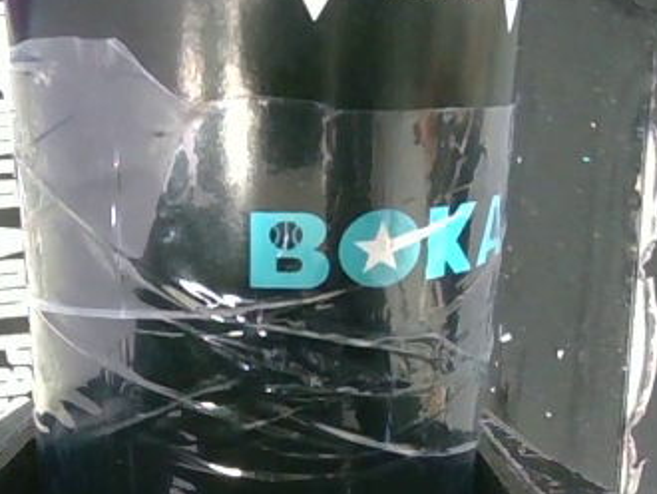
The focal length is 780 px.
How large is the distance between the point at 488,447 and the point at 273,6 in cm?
6.8

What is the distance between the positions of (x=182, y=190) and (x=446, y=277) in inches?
1.17

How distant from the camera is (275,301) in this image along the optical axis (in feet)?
0.254

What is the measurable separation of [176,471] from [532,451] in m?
0.053

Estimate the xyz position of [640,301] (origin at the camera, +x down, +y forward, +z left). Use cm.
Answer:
(2.2, 31.1, -12.3)

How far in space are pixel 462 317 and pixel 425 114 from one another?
0.024 meters

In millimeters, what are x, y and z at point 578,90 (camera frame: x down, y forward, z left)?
(-65, 337, -105)

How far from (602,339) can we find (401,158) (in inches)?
9.99

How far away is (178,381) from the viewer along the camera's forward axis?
0.080 metres

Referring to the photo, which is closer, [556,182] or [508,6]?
[508,6]

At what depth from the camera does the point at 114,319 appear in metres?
0.081

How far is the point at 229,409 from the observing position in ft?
0.261

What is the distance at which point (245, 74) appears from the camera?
0.238 ft

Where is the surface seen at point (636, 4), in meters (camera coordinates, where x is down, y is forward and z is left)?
(-0.103, 0.348, -0.132)

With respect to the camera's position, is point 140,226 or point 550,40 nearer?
point 140,226

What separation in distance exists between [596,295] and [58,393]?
0.261 m

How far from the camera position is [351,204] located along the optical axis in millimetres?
77

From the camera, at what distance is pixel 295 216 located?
2.98 inches

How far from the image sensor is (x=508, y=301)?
0.310 metres

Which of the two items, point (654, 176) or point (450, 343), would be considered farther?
point (654, 176)

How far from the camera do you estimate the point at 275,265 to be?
7.7 centimetres
